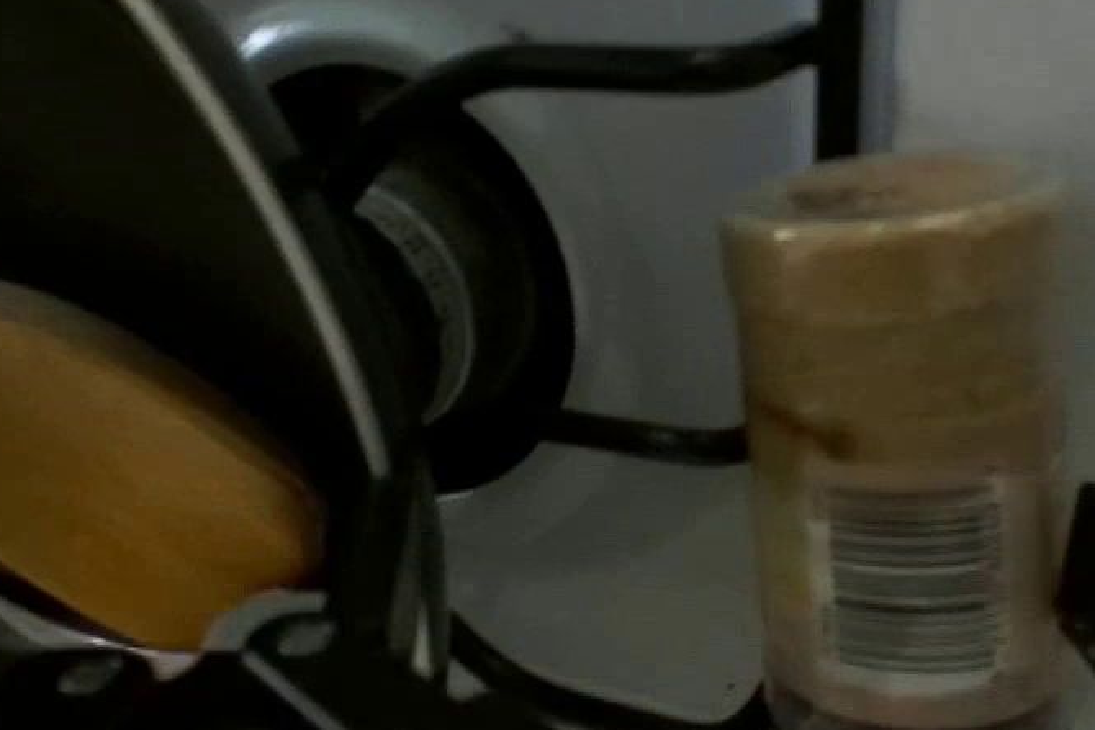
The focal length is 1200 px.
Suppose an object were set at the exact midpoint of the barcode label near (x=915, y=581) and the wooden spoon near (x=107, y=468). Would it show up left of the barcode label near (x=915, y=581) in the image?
Yes.
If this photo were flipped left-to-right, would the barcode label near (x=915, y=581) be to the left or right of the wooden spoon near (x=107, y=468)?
Left.
